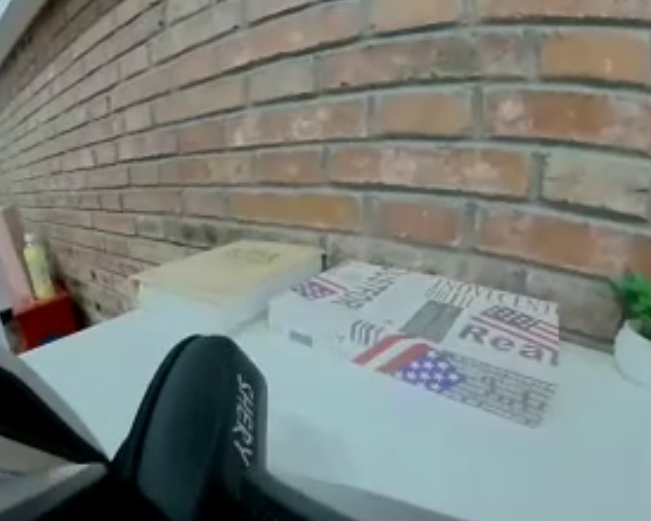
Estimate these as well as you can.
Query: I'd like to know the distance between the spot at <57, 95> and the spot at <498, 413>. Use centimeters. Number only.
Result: 121.0
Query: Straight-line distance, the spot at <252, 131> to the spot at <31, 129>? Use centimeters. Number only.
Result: 105.8
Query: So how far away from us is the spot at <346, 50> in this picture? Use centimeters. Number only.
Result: 43.1
